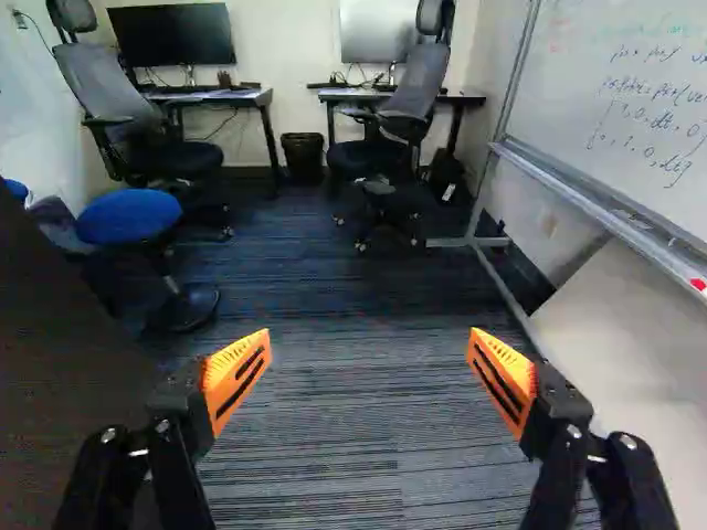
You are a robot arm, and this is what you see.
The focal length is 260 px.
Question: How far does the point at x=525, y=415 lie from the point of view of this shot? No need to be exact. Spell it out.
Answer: twelve centimetres

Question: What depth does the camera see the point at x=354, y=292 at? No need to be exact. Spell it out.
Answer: one hundred forty-three centimetres

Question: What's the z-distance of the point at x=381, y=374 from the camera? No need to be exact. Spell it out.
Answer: one hundred seven centimetres

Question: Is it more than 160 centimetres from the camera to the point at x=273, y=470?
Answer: no

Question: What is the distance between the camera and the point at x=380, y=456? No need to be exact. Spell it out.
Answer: eighty-six centimetres

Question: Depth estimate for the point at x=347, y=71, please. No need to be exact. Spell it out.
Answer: two hundred fourteen centimetres

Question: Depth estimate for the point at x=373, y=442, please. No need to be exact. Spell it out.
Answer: eighty-nine centimetres

